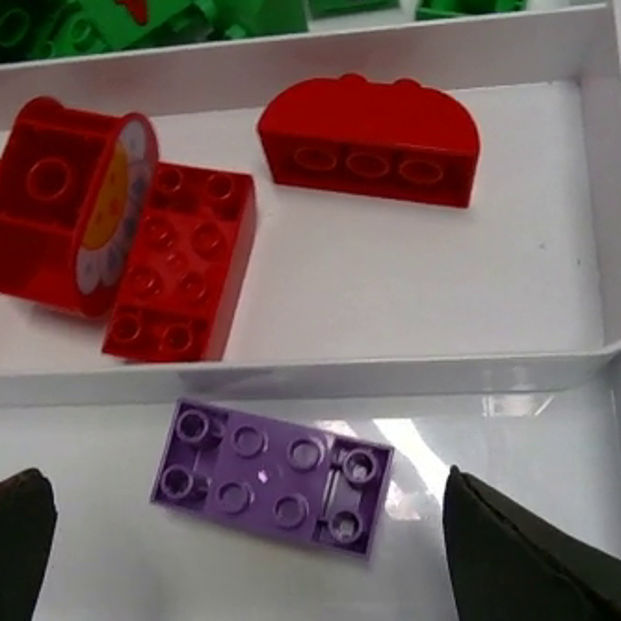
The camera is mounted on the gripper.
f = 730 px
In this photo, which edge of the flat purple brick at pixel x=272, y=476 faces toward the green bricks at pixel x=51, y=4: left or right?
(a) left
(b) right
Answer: (a)
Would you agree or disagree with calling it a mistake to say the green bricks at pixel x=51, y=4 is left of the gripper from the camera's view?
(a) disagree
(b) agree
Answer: (a)
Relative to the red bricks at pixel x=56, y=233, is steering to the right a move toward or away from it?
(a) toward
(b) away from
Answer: (b)
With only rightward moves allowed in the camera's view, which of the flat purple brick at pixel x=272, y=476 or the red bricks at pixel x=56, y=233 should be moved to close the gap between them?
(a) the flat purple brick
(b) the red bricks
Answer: (b)
